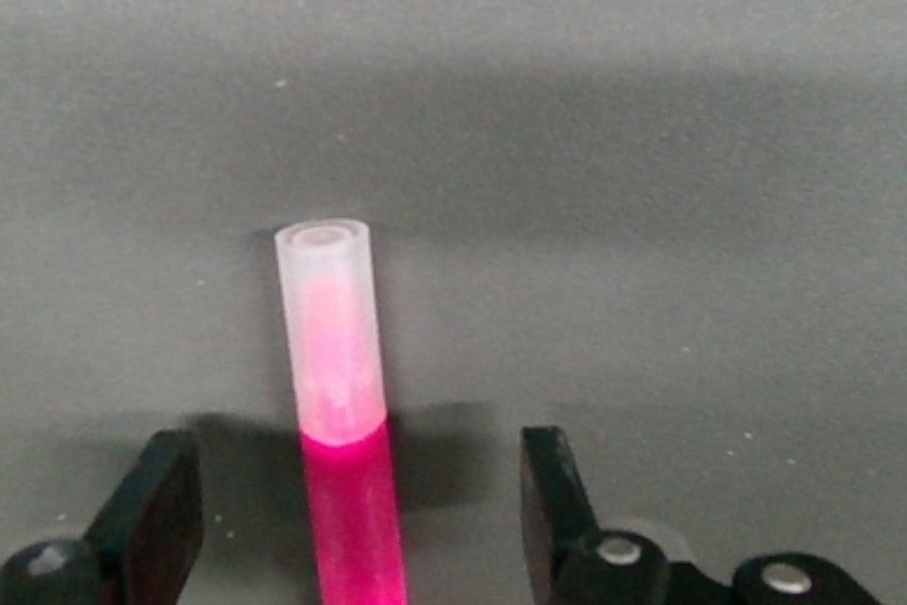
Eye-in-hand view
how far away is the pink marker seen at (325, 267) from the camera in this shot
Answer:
14.6 cm
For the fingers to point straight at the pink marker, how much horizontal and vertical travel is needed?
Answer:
left: 0.5 cm, then up: 4.8 cm
